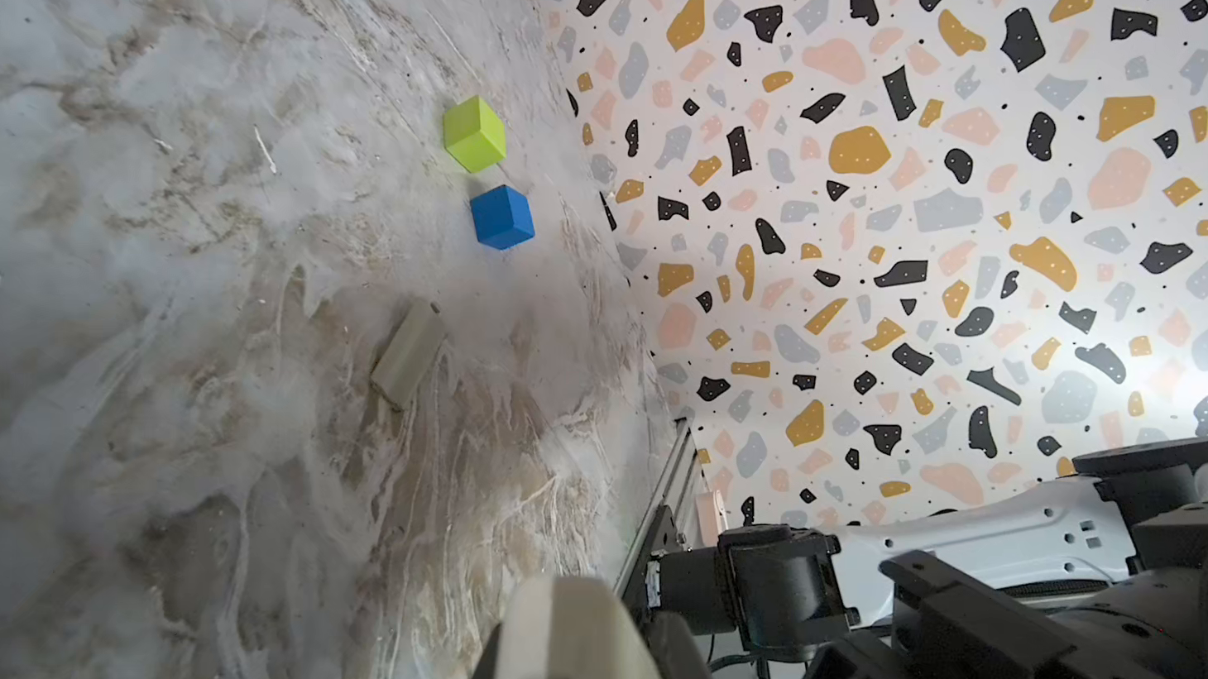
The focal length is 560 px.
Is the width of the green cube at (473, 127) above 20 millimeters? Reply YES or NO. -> YES
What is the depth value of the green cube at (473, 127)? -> 365 millimeters
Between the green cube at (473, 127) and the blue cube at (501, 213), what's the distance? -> 55 millimeters
